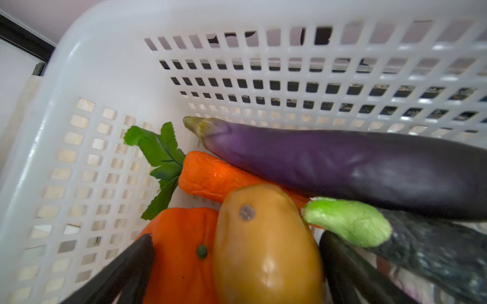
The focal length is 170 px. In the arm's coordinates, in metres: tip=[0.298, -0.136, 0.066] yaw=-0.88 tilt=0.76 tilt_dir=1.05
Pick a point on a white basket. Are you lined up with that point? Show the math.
White basket: at (105, 79)
Where the gripper would land if lowered vertically: (234, 241)
Error right in the picture ≈ -0.083 m
Error up in the picture ≈ 0.096 m
Picture right, in the arm's axes = (cos(yaw), sin(yaw)) = (cos(-0.88), sin(-0.88)) = (0.637, -0.771)
Picture up, in the arm's axes = (-sin(yaw), cos(yaw)) = (0.771, 0.637)
Move = error right × picture right + error up × picture up = -0.083 × (0.637, -0.771) + 0.096 × (0.771, 0.637) = (0.021, 0.125) m
New position = tip + move = (0.298, -0.136) + (0.021, 0.125) = (0.319, -0.011) m
Distance to move = √(0.021² + 0.125²) = 0.127 m
Lined up (within 0.02 m)? 0.127 ≥ 0.02, so no
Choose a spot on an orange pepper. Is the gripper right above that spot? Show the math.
Orange pepper: at (181, 249)
Where the gripper would land if lowered vertically: (234, 241)
Error right in the picture ≈ -0.026 m
Error up in the picture ≈ -0.003 m
Picture right, in the arm's axes = (cos(yaw), sin(yaw)) = (cos(-0.88), sin(-0.88)) = (0.637, -0.771)
Picture up, in the arm's axes = (-sin(yaw), cos(yaw)) = (0.771, 0.637)
Move = error right × picture right + error up × picture up = -0.026 × (0.637, -0.771) + (-0.003) × (0.771, 0.637) = (-0.019, 0.018) m
New position = tip + move = (0.298, -0.136) + (-0.019, 0.018) = (0.279, -0.118) m
Distance to move = √((-0.019)² + 0.018²) = 0.026 m
Lined up (within 0.02 m)? 0.026 ≥ 0.02, so no
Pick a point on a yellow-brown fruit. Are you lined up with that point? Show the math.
Yellow-brown fruit: at (266, 249)
Where the gripper would land if lowered vertically: (234, 241)
Error right in the picture ≈ 0.020 m
Error up in the picture ≈ 0.003 m
Picture right, in the arm's axes = (cos(yaw), sin(yaw)) = (cos(-0.88), sin(-0.88)) = (0.637, -0.771)
Picture up, in the arm's axes = (-sin(yaw), cos(yaw)) = (0.771, 0.637)
Move = error right × picture right + error up × picture up = 0.020 × (0.637, -0.771) + 0.003 × (0.771, 0.637) = (0.015, -0.014) m
New position = tip + move = (0.298, -0.136) + (0.015, -0.014) = (0.313, -0.150) m
Distance to move = √(0.015² + (-0.014)²) = 0.021 m
Lined up (within 0.02 m)? 0.021 ≥ 0.02, so no
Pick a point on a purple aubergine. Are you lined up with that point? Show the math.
Purple aubergine: at (342, 168)
Where the gripper would land if lowered vertically: (234, 241)
Error right in the picture ≈ 0.060 m
Error up in the picture ≈ 0.036 m
Picture right, in the arm's axes = (cos(yaw), sin(yaw)) = (cos(-0.88), sin(-0.88)) = (0.637, -0.771)
Picture up, in the arm's axes = (-sin(yaw), cos(yaw)) = (0.771, 0.637)
Move = error right × picture right + error up × picture up = 0.060 × (0.637, -0.771) + 0.036 × (0.771, 0.637) = (0.066, -0.023) m
New position = tip + move = (0.298, -0.136) + (0.066, -0.023) = (0.364, -0.159) m
Distance to move = √(0.066² + (-0.023)²) = 0.070 m
Lined up (within 0.02 m)? 0.070 ≥ 0.02, so no
